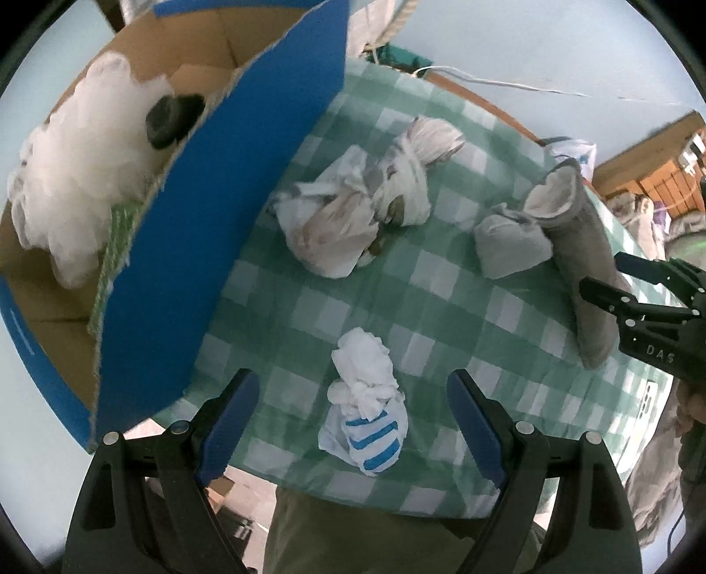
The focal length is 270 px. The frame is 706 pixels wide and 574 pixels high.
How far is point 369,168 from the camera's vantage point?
0.159 metres

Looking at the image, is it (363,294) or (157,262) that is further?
(363,294)

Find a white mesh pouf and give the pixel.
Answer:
[80, 177]

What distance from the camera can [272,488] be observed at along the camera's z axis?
2.704ft

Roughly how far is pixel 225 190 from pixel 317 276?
0.289 ft

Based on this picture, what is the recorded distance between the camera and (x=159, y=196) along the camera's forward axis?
7.5 cm

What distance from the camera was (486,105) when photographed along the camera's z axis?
0.930 meters

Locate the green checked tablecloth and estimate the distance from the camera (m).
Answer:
[441, 318], 0.192 m

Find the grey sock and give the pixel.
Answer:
(583, 247)

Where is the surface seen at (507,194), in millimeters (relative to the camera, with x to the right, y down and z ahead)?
(142, -93, 202)

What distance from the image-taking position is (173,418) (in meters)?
0.173

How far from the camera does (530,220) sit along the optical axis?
0.527 feet

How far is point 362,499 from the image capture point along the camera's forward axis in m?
0.178

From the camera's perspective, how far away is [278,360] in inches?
7.18

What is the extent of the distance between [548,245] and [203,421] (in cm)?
23.0

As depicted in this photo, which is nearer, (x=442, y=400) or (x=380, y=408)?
(x=380, y=408)

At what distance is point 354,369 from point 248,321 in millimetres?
85

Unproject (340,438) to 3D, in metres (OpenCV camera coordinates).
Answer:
(-0.006, 0.087, 0.150)

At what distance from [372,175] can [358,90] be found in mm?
123

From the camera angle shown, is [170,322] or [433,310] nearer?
[170,322]
